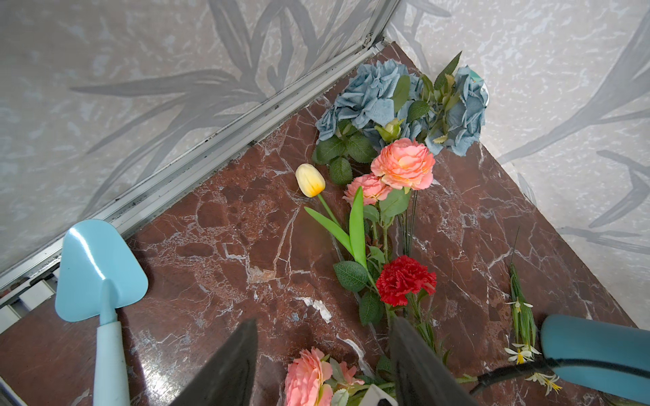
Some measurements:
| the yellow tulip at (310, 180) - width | 4.6 centimetres. |
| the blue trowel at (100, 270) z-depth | 22.8 centimetres. |
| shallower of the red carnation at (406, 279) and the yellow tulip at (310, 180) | The red carnation. |
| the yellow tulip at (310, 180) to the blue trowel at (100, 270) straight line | 24.1 centimetres. |
